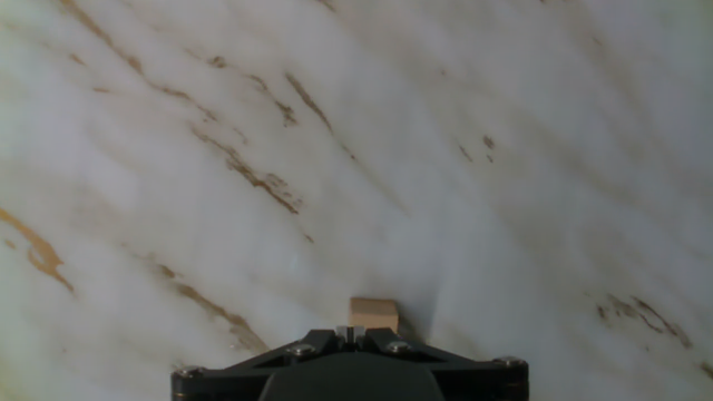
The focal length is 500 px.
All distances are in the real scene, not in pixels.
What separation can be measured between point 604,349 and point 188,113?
12.69 inches

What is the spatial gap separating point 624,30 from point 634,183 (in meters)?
0.10

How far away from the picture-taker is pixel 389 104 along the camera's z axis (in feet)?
1.07

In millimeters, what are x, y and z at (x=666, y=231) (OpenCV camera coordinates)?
(209, 24, 344)

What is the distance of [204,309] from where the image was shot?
1.103 feet

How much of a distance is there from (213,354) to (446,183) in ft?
0.64

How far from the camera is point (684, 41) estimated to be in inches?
13.08

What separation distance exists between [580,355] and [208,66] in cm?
31.6

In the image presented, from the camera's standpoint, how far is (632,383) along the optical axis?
0.35m

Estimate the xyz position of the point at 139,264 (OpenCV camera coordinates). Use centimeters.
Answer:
(-14.4, 4.5, 33.2)

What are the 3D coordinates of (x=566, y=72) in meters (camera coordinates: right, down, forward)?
(0.135, -0.080, 0.330)

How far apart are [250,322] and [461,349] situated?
5.71 inches

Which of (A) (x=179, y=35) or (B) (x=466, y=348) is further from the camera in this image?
(B) (x=466, y=348)

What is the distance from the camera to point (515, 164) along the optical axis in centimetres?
33.5

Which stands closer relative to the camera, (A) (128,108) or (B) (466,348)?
(A) (128,108)

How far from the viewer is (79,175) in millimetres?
324

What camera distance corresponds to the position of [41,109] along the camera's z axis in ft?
1.05

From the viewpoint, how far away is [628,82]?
333 millimetres

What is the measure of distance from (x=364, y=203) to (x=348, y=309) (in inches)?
2.87

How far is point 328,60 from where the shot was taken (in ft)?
1.06
